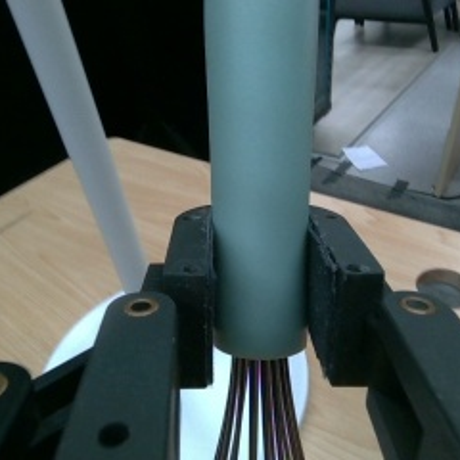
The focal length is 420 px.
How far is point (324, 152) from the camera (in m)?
1.91
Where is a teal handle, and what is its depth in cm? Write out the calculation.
Pixel: (257, 173)
Edge pixels: (211, 180), (309, 180)
Span in pixels = 309 − 211 = 98 px
True span ≈ 2.1 cm
Depth = focal length × true span ÷ span in pixels = 420 × 2.1 ÷ 98 = 9.0 cm
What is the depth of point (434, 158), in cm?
177.0
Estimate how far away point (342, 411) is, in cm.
29.5
